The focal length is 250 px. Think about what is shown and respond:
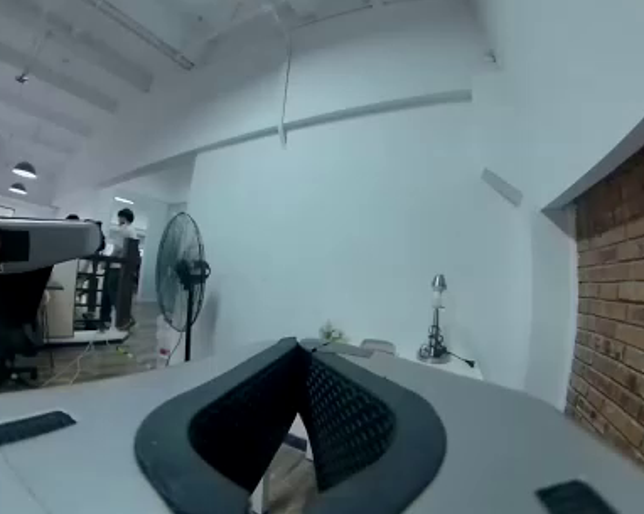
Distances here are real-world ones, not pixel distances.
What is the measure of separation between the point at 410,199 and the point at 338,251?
475mm

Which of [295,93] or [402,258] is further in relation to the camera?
[295,93]

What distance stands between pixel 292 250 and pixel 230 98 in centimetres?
152.1

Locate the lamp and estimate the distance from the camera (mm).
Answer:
(437, 319), 1090 mm

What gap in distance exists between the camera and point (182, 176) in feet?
8.93

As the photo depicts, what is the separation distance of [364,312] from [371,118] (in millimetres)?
1111

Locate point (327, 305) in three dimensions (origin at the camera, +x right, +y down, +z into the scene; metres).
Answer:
(0.033, 0.267, 1.405)

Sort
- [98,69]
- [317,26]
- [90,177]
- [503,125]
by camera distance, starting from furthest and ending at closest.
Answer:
1. [90,177]
2. [98,69]
3. [317,26]
4. [503,125]

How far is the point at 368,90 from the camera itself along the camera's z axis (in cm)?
133.8

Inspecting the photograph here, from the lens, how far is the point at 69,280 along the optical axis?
1906mm

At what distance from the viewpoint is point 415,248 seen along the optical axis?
1.24 meters

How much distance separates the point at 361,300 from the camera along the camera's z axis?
1328mm

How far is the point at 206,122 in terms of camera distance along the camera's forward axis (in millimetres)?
1976

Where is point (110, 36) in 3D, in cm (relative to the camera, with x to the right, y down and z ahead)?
(-264.9, -266.7, 181.3)

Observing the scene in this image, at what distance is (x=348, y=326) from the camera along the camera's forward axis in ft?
4.41

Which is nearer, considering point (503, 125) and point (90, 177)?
point (503, 125)

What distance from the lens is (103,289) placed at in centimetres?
242.1

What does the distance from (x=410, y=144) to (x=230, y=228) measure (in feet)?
4.36
